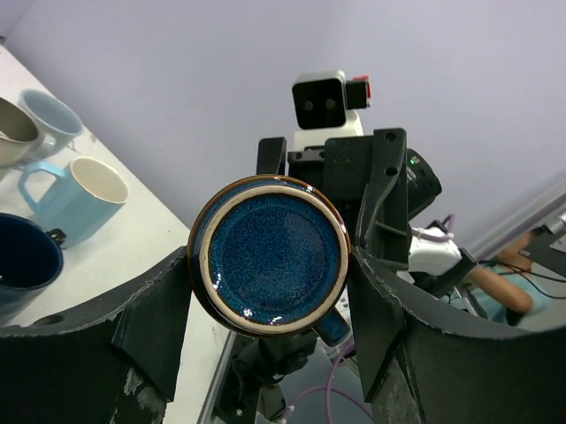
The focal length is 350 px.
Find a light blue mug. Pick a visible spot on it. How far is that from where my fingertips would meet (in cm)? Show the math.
Where the fingertips would meet: at (269, 271), depth ≈ 14.8 cm
Light blue mug: at (87, 193), depth ≈ 41.0 cm
Ahead = object depth - fingertip depth = 41.0 - 14.8 = 26.2 cm
Right of the fingertips ≈ -23.3 cm
Down from the fingertips ≈ -4.9 cm
Total distance = √(ahead² + right² + down²) = √(26.2² + (-23.3)² + (-4.9)²) = 35.4 cm
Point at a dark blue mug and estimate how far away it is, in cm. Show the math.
Pixel: (268, 247)
Edges: (268, 175), (268, 336)
Size in pixels = 336 - 175 = 161 px
Real size ≈ 6.0 cm
Depth = focal length · real size / size in pixels = 350 · 6.0 / 161 = 13.0 cm
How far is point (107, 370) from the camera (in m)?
0.082
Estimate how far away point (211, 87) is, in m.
0.732
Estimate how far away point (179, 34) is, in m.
0.706
